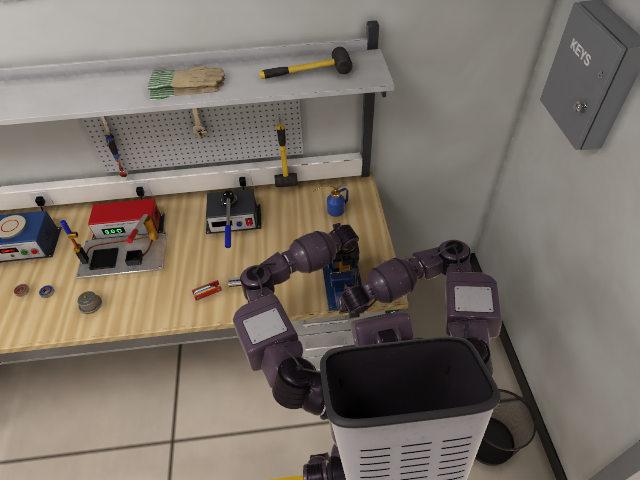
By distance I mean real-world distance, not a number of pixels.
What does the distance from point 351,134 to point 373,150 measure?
0.144 m

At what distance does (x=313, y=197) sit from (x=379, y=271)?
2.618 feet

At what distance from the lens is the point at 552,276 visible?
2067 mm

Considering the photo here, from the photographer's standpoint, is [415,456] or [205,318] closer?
[415,456]

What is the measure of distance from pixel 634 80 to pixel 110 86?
1.673m

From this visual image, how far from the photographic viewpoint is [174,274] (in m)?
1.971

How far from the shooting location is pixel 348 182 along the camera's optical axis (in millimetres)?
2292

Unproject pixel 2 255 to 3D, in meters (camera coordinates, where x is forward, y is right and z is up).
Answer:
(2.004, -1.278, -0.062)

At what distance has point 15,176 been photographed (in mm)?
2153

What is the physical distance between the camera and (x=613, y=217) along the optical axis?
5.367 feet

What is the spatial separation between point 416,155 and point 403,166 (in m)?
0.082

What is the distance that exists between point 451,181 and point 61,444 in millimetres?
2264

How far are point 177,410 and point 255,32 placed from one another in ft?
5.844

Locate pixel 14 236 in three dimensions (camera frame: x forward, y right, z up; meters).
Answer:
(1.977, -1.213, 0.014)

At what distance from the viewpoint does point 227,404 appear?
2465 mm

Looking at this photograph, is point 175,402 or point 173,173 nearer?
point 173,173

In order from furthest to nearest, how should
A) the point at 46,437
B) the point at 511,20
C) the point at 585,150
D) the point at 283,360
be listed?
the point at 46,437
the point at 511,20
the point at 585,150
the point at 283,360

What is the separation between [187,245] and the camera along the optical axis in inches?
81.45

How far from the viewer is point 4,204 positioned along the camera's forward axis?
2181 mm

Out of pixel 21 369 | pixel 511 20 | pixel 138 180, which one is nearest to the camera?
pixel 511 20

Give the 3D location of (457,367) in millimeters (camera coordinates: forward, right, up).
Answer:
(1150, 318, -295)

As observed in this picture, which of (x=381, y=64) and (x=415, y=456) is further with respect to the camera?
(x=381, y=64)

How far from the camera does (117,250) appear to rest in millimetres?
2033
